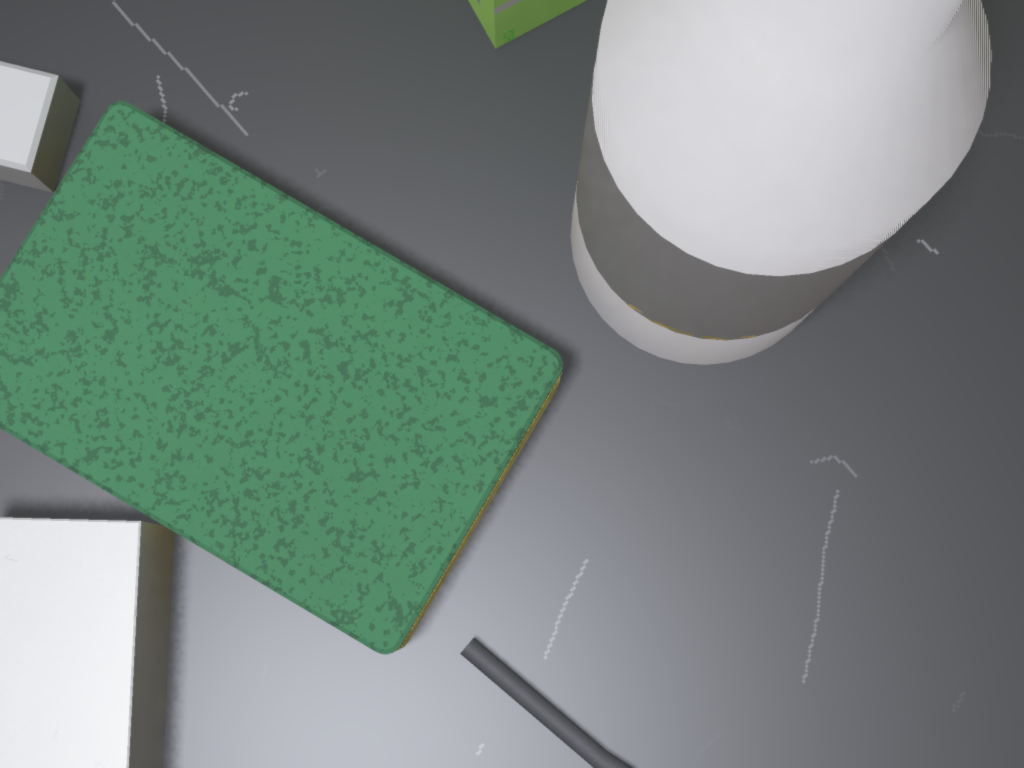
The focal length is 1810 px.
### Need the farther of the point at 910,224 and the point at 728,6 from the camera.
the point at 910,224

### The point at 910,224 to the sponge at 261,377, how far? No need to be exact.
approx. 152 mm

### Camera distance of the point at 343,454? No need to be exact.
approx. 377 mm

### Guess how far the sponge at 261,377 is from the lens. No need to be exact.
approx. 378 mm

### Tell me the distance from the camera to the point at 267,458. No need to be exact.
approx. 377 mm

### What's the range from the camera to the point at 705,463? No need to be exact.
approx. 408 mm

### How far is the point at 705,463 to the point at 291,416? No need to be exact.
approx. 95 mm

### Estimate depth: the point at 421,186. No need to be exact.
approx. 415 mm

